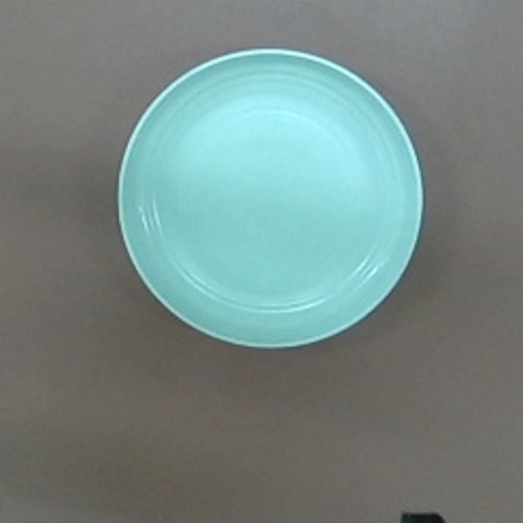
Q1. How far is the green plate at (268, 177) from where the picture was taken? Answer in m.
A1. 0.549

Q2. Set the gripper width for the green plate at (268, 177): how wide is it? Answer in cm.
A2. 19.6

